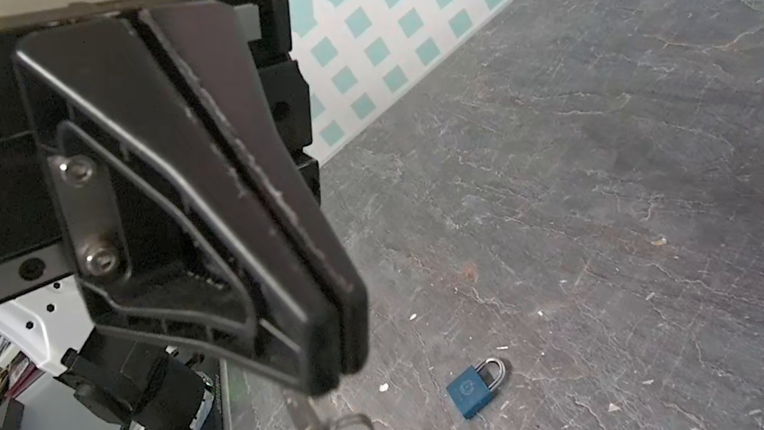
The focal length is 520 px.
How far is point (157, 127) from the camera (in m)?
0.088
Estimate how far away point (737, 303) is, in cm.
30.3
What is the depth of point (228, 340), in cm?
9.4
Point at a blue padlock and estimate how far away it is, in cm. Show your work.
Location: (475, 390)
Endpoints: (455, 406), (505, 360)
Span in the image = √((505 − 455)² + (406 − 360)²) = 68 px
True span ≈ 4.6 cm
Depth = focal length × true span / span in the image = 520 × 4.6 / 68 = 35.2 cm
